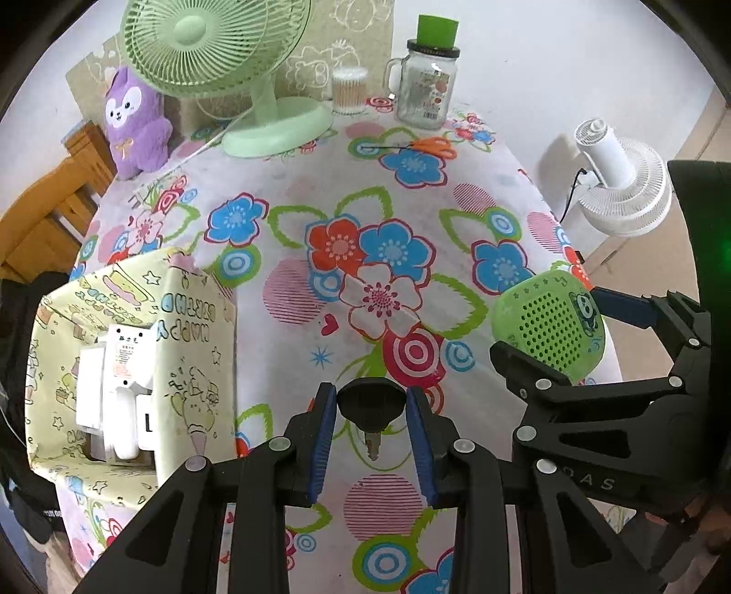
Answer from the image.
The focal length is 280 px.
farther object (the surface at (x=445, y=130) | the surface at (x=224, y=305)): surface at (x=445, y=130)
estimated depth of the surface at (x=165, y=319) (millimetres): 122
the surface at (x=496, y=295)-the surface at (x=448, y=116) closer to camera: surface at (x=496, y=295)
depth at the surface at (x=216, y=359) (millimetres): 174
